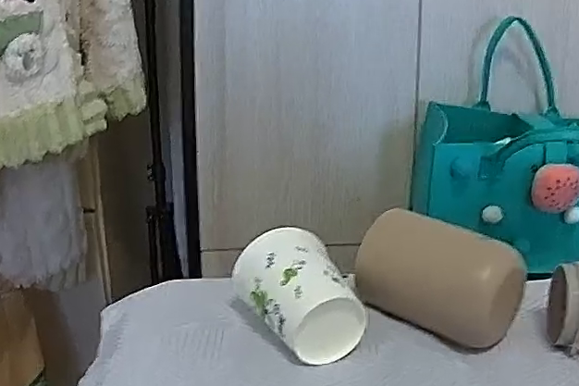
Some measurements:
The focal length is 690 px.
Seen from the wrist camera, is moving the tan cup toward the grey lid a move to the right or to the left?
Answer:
Right.
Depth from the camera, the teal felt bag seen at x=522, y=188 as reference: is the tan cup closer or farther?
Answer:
Closer.
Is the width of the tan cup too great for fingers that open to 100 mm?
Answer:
Nope.
